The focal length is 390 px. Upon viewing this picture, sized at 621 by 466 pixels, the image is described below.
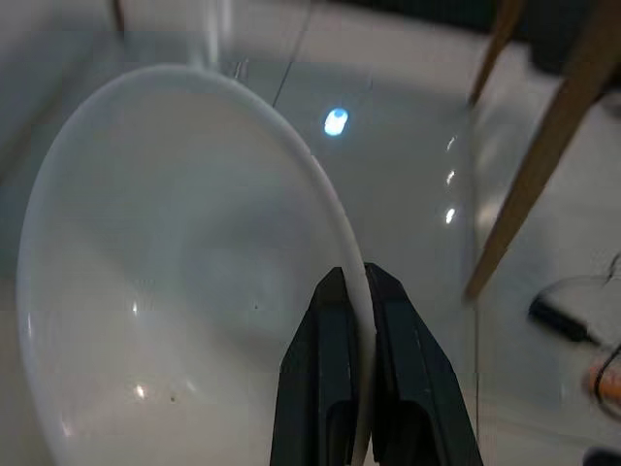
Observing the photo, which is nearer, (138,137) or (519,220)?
(138,137)

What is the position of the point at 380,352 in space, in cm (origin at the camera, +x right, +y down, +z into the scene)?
(1.3, 2.4, 7.4)

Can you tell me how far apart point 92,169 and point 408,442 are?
126mm

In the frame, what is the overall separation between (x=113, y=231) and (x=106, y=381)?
0.06 metres

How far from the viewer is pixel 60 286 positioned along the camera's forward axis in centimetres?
14.6

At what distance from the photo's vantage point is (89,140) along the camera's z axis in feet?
0.41

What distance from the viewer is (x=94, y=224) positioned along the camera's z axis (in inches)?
5.72

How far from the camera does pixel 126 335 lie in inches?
5.86

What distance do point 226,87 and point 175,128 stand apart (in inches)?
1.24

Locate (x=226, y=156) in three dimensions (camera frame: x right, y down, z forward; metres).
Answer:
(-0.025, -0.021, 0.118)

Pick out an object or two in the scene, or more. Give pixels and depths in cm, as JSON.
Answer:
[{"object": "white bowl", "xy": [175, 291], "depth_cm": 14.4}]

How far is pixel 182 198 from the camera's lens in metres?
0.14

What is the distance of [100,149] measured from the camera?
0.13m

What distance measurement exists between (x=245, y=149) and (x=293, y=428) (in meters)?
0.07

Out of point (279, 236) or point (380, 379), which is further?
point (279, 236)

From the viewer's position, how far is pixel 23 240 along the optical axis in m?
0.14

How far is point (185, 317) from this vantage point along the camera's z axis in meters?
0.14

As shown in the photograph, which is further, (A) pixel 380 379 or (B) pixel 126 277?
(B) pixel 126 277
